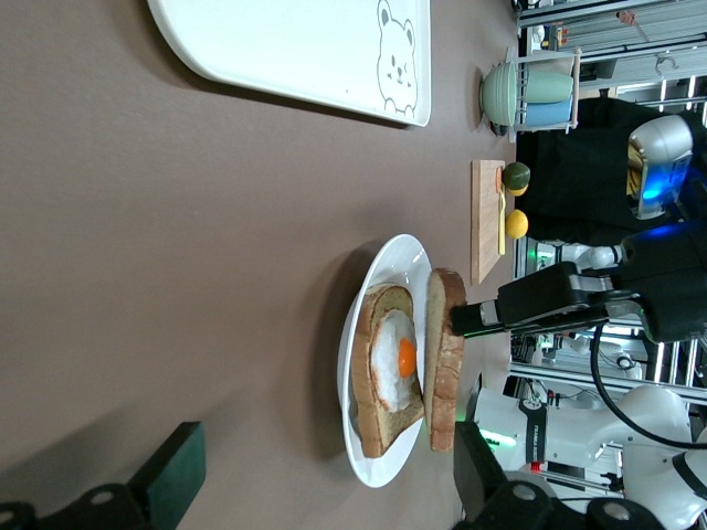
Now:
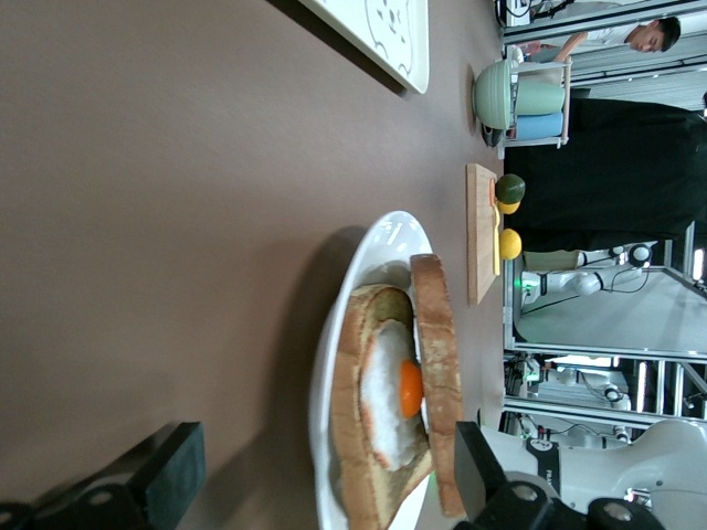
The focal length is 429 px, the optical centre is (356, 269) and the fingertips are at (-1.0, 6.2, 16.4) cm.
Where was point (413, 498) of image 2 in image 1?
[409, 434]
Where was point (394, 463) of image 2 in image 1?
[394, 407]
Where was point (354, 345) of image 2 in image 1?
[367, 329]
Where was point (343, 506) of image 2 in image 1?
[359, 433]
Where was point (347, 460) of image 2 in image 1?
[362, 404]
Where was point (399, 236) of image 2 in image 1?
[403, 251]
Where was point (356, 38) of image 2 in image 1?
[365, 112]
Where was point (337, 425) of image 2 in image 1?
[355, 381]
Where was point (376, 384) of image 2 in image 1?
[381, 355]
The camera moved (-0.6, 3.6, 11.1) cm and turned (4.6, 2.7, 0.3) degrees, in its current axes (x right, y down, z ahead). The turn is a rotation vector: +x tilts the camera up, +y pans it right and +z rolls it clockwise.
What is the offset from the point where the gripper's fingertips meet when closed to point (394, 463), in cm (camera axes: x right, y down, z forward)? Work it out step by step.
Match in image 1: (394, 407)
Lens distortion: small
Corrected for the turn = (394, 407) rotated by (-4.6, -2.7, -0.3) degrees = (375, 445)
Parallax in x = 375 - 394 = -19 px
Pixels from centre = 375 - 356 = 19 px
Depth = (focal length · move right - pixels from centre · move ahead) / parallax = (429 · (-0.6) - 19 · 11.1) / (-19) = (-257.4 - 210.9) / (-19) = -468.3 / (-19) = 24.6 cm
Right of the camera = (x - centre x) · depth / focal length = (394 - 356) · 24.6 / 429 = 2.2 cm
Down from the camera = (y - centre y) · depth / focal length = (463 - 269) · 24.6 / 429 = 11.1 cm
From the fingertips = (right, down, depth) - fingertips = (2.2, 11.1, 24.6) - (-1.0, 6.2, 16.4) = (3.2, 4.9, 8.2) cm
If I closed now, would that point be between the fingertips? no
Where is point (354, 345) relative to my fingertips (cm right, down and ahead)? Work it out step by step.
Match in image 1: (367, 329)
Lens distortion: small
Corrected for the turn = (367, 329) rotated by (-4.6, -2.7, -0.3) degrees = (347, 365)
Parallax in y = 365 - 345 = 20 px
Pixels from centre = 365 - 269 = 96 px
Depth = (focal length · move down - pixels from centre · move ahead) / parallax = (429 · 3.6 - 96 · 11.1) / 20 = (1544.4 - 1065.6) / 20 = 478.8 / 20 = 23.9 cm
Right of the camera = (x - centre x) · depth / focal length = (354 - 356) · 23.9 / 429 = -0.1 cm
Down from the camera = (y - centre y) · depth / focal length = (345 - 269) · 23.9 / 429 = 4.2 cm
From the fingertips = (right, down, depth) - fingertips = (-0.1, 4.2, 23.9) - (-1.0, 6.2, 16.4) = (0.9, -2.0, 7.5) cm
If I closed now, would that point be between the fingertips? no
